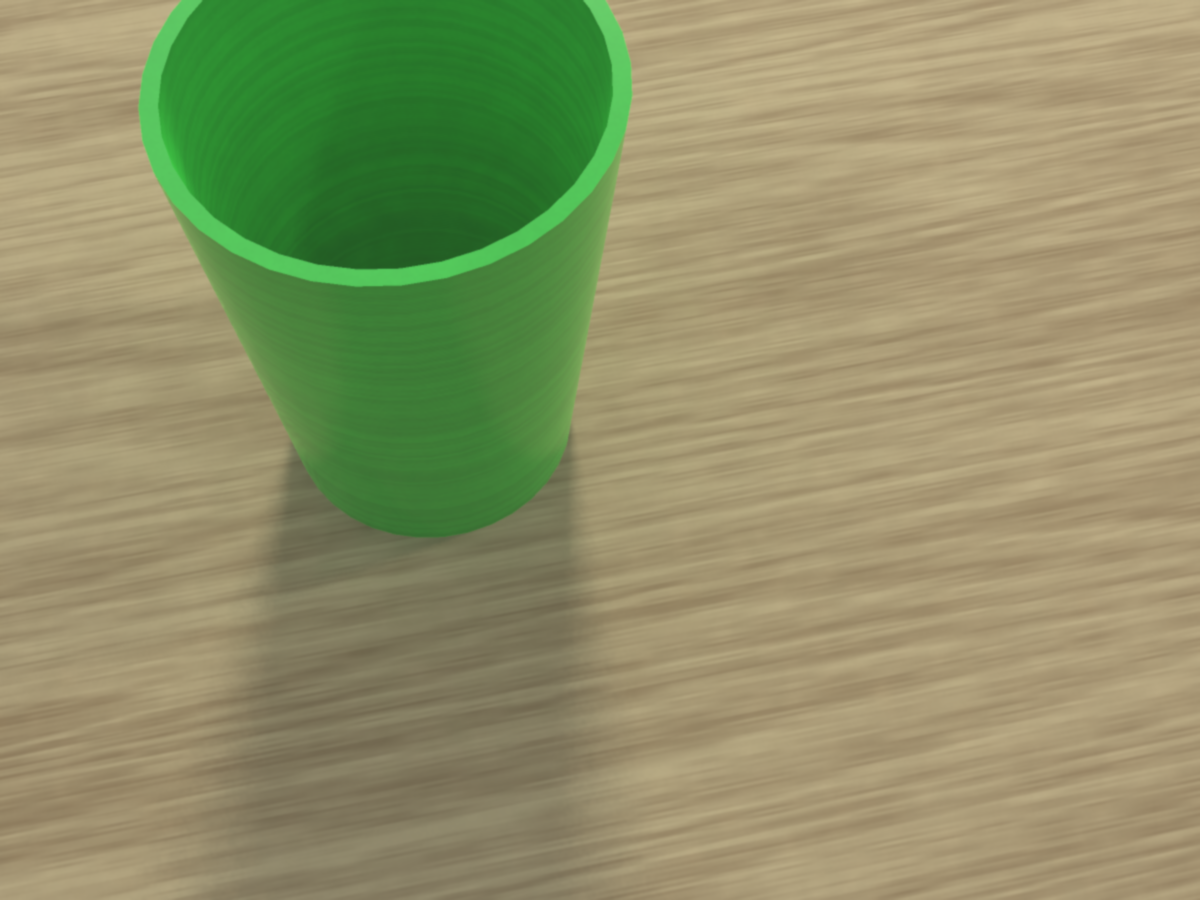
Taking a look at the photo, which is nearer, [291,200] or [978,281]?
[291,200]

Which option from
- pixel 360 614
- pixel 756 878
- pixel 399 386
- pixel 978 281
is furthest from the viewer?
pixel 978 281

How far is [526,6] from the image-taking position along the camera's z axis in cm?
34.7

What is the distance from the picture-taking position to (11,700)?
0.377 metres

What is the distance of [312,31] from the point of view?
0.355 m

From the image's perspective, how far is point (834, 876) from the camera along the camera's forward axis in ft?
1.179

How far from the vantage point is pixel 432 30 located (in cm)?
36.0

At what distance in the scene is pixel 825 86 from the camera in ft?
1.477

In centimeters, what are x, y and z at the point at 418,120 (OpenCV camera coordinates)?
(-3.3, -6.0, 37.7)

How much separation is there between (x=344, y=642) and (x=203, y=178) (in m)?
0.091

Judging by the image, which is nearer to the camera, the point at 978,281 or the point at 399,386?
the point at 399,386

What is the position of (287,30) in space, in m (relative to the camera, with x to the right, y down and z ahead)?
(-0.053, -0.071, 0.352)

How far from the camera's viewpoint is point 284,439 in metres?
0.405

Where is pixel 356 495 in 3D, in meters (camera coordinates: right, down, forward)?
(-0.045, 0.008, 0.382)

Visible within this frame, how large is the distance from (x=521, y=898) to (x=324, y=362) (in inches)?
3.91

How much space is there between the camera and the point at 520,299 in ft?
1.055

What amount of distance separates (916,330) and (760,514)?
53 millimetres

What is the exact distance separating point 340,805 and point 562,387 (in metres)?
0.083

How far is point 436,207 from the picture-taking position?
39.5cm

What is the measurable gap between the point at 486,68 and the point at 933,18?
5.41 inches

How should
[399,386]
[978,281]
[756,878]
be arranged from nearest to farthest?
1. [399,386]
2. [756,878]
3. [978,281]

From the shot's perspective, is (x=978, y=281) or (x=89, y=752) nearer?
(x=89, y=752)

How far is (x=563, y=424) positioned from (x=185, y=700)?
0.085 meters
